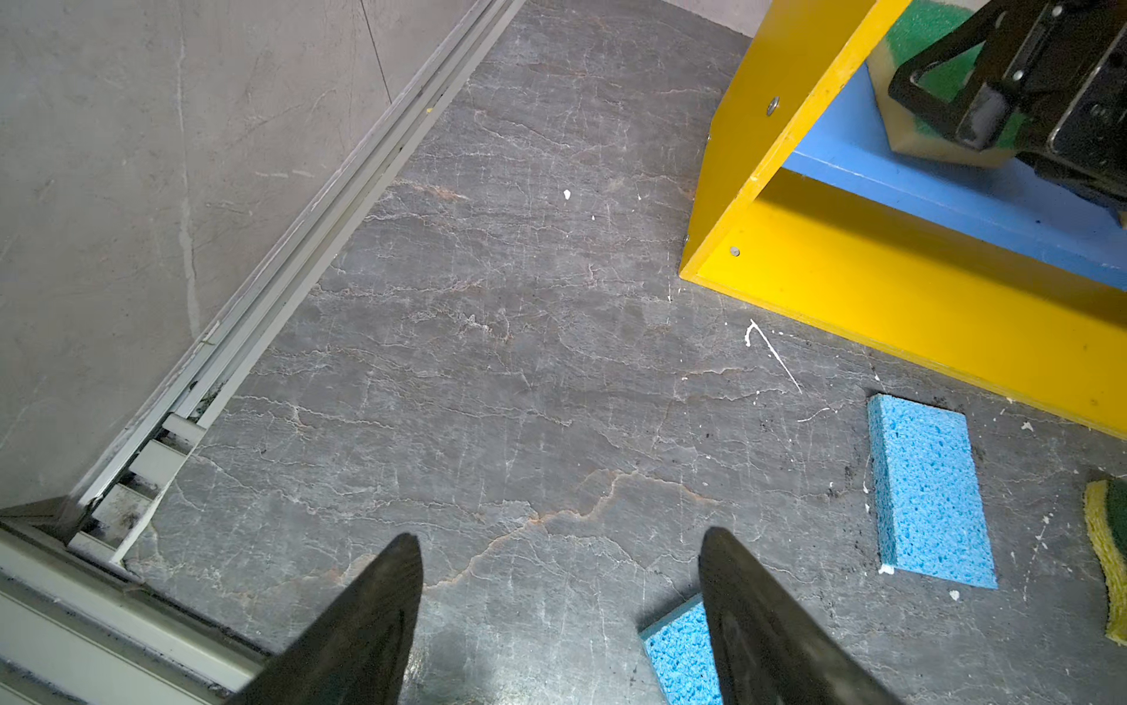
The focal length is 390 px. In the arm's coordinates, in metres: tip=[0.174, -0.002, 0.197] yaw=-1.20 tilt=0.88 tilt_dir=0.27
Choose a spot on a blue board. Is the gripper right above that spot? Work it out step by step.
Blue board: pixel (1004, 207)
Spot straight below the gripper: (526, 535)
Error right in the image ≈ 0.264 m
Error up in the image ≈ 0.158 m
Image right, in the arm's axes = (cos(yaw), sin(yaw)) = (cos(-1.20), sin(-1.20)) = (0.362, -0.932)
Image up, in the arm's axes = (-sin(yaw), cos(yaw)) = (0.932, 0.362)
Move = error right × image right + error up × image up = 0.264 × (0.362, -0.932) + 0.158 × (0.932, 0.362) = (0.243, -0.189) m
New position = tip + move = (0.174, -0.002) + (0.243, -0.189) = (0.417, -0.191) m
Length of the move = √(0.243² + (-0.189)²) = 0.308 m
Lined up (within 0.02 m)? 0.308 ≥ 0.02, so no
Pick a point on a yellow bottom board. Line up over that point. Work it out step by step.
Yellow bottom board: pixel (847, 265)
Spot straight below the gripper: (526, 535)
Error right in the image ≈ 0.295 m
Error up in the image ≈ 0.209 m
Image right, in the arm's axes = (cos(yaw), sin(yaw)) = (cos(-1.20), sin(-1.20)) = (0.362, -0.932)
Image up, in the arm's axes = (-sin(yaw), cos(yaw)) = (0.932, 0.362)
Move = error right × image right + error up × image up = 0.295 × (0.362, -0.932) + 0.209 × (0.932, 0.362) = (0.302, -0.199) m
New position = tip + move = (0.174, -0.002) + (0.302, -0.199) = (0.476, -0.201) m
Length of the move = √(0.302² + (-0.199)²) = 0.362 m
Lined up already (within 0.02 m)? 0.362 ≥ 0.02, so no
